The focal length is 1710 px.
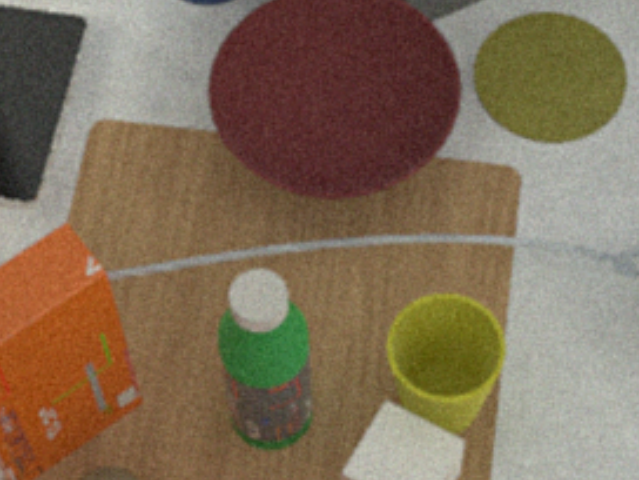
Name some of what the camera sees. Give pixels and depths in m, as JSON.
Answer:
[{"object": "block", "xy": [402, 471], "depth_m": 0.944}, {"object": "bowl", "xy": [334, 90], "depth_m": 1.119}]

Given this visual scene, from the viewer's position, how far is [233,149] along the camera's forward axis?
1050 millimetres

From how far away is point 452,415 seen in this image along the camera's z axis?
0.962 metres

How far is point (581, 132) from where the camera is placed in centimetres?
110.0

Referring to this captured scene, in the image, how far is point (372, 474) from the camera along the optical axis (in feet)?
3.096

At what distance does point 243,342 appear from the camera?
89.7 cm

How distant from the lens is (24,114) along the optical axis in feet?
3.640

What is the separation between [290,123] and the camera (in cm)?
110.7
